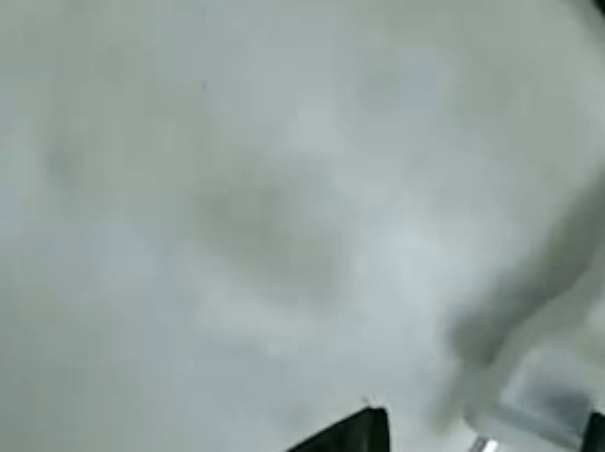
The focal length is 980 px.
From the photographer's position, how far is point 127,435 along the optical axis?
0.147m

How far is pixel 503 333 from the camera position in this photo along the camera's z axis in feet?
0.427

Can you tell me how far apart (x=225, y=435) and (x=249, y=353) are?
0.050 feet

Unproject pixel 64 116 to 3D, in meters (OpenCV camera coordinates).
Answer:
(-0.028, -0.013, 0.127)

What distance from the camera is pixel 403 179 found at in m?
0.123

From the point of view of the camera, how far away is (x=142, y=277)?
0.135 m

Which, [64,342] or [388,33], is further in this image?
[64,342]

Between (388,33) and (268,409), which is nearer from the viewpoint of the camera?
(388,33)

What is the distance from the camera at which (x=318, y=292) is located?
132 millimetres

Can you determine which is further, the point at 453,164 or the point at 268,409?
the point at 268,409

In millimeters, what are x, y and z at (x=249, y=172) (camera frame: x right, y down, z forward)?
(-6, -7, 126)

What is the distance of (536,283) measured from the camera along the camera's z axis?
0.415 ft

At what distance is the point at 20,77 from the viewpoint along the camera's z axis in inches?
4.95

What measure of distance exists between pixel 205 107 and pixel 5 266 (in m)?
0.036

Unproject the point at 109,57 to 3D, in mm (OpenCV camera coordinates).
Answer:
(-22, -19, 123)

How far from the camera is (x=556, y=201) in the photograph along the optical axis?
0.396ft

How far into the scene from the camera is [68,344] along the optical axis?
14.1 centimetres

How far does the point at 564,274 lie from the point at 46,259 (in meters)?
0.068

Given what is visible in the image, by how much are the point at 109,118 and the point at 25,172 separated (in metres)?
0.014

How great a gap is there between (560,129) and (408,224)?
23 millimetres

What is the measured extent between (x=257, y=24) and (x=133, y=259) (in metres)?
0.036
